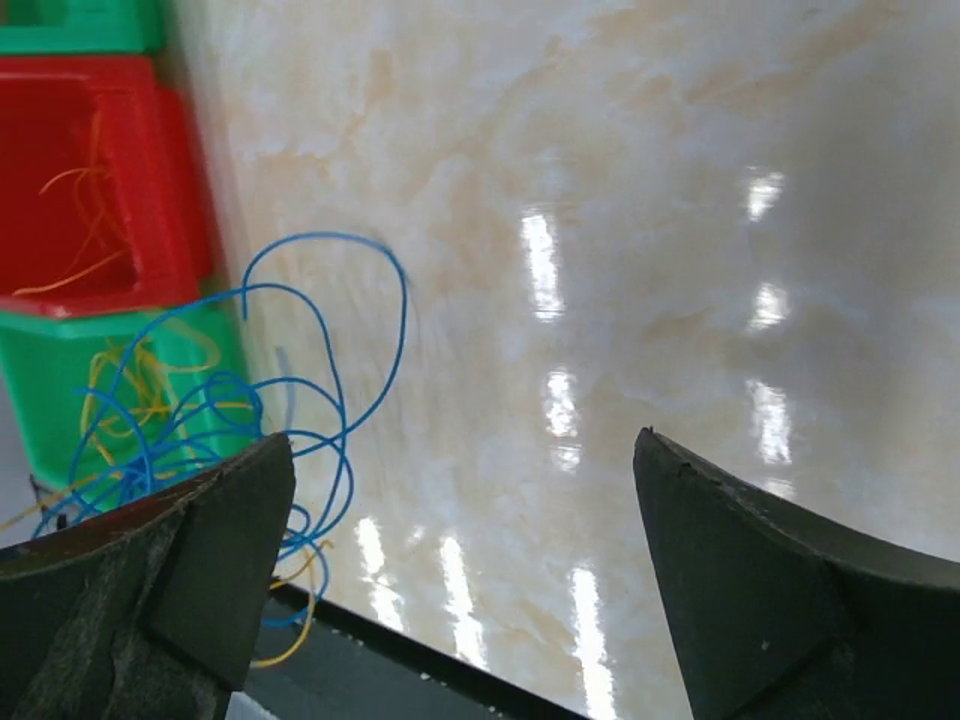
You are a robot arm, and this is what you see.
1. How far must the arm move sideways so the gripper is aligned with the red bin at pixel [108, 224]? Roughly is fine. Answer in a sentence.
With respect to the gripper tips, the lateral displacement of the red bin at pixel [108, 224] is 25 cm left.
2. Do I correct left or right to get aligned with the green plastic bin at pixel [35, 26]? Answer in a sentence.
The lateral correction needed for the green plastic bin at pixel [35, 26] is to the left.
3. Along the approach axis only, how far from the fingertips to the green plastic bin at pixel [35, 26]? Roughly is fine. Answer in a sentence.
To be level with the green plastic bin at pixel [35, 26], the gripper must still advance 22 cm.
